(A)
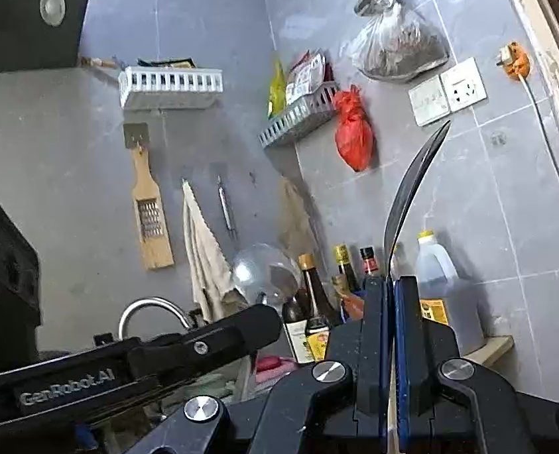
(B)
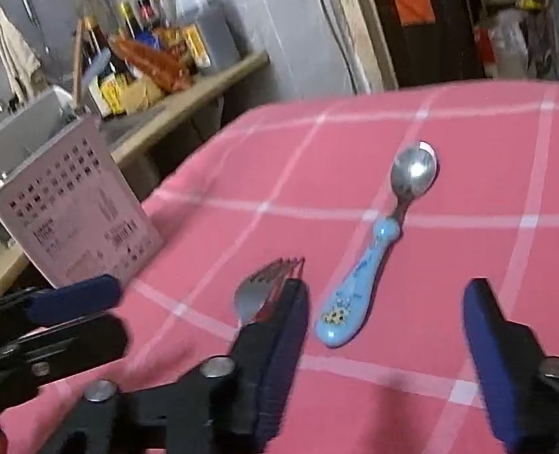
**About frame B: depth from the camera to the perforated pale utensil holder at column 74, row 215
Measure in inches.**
It's roughly 11.9 inches from the lens.

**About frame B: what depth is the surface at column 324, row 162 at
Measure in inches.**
Approximately 12.9 inches.

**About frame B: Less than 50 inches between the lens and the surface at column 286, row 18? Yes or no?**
yes

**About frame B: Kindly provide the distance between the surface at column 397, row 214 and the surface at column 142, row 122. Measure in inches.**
Best guess: 26.6 inches.

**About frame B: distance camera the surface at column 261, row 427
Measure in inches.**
That's 2.9 inches.

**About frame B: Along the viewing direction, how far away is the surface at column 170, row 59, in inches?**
Somewhere near 32.7 inches.

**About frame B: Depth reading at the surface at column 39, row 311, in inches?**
Maybe 7.5 inches.

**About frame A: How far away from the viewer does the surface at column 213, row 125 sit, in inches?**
42.5 inches, roughly.

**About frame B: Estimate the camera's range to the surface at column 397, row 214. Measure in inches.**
That's 9.8 inches.

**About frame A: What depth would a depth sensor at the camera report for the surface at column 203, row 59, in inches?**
That's 43.1 inches.

